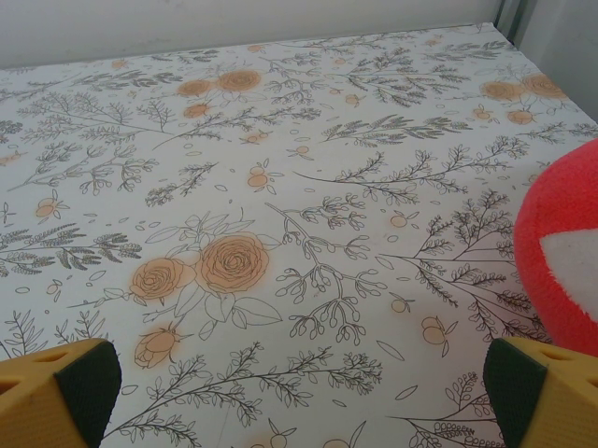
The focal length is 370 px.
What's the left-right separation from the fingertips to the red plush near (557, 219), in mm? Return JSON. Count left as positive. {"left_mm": -84}
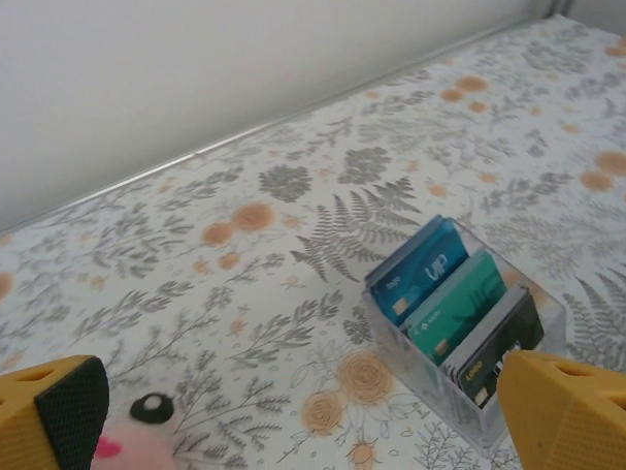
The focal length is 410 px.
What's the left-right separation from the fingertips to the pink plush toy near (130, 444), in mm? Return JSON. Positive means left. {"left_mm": 93}
